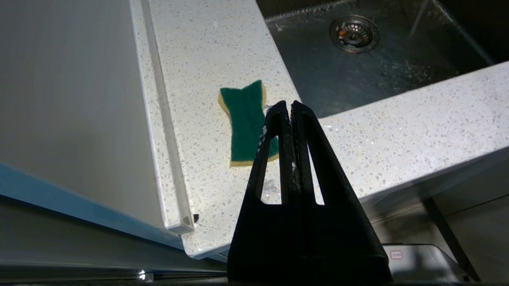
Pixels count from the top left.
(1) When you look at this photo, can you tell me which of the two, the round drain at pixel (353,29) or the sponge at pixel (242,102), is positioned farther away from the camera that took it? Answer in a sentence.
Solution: Checking the round drain at pixel (353,29) against the sponge at pixel (242,102), the farther from the camera turns out to be the round drain.
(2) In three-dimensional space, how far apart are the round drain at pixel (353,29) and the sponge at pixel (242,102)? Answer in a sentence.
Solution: The segment joining the round drain at pixel (353,29) and the sponge at pixel (242,102) has a length of 482 millimetres.
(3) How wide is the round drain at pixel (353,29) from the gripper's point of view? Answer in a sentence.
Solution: The real-world width of the round drain at pixel (353,29) is close to 117 millimetres.
